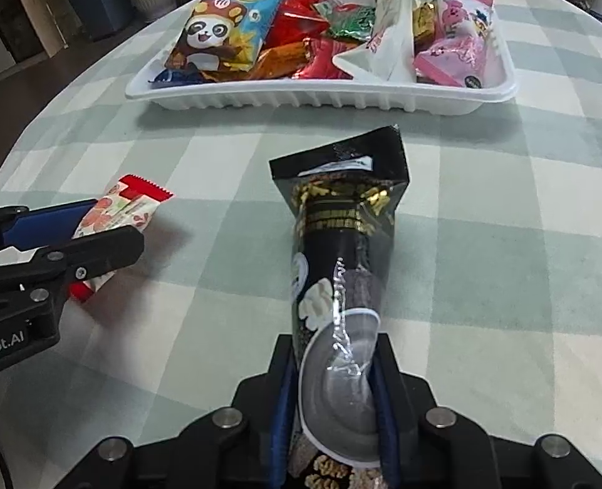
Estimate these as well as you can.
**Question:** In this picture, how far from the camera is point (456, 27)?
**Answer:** Approx. 21.4 cm

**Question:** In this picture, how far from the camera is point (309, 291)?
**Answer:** Approx. 11.2 cm

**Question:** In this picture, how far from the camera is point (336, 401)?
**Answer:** Approx. 9.2 cm

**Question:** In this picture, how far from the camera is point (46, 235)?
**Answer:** Approx. 16.8 cm

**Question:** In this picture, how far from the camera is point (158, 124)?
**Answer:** Approx. 26.9 cm

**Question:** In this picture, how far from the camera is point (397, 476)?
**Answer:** Approx. 6.4 cm

